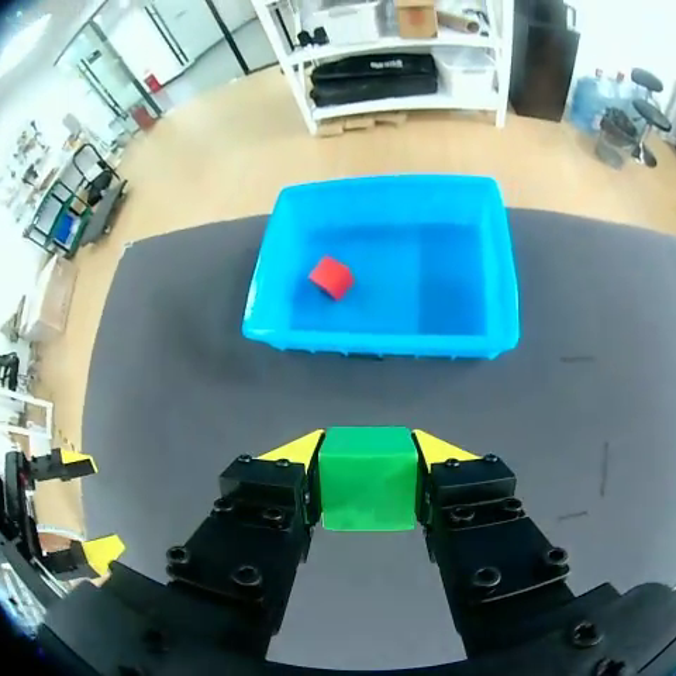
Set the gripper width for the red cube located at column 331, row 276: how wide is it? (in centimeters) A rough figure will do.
4 centimeters
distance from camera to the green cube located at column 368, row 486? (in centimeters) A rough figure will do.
9 centimeters
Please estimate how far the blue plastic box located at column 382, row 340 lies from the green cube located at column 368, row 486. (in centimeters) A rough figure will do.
14 centimeters
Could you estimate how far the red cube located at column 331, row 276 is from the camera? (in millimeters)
287 millimeters
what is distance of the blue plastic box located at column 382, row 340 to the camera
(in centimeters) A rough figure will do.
22 centimeters
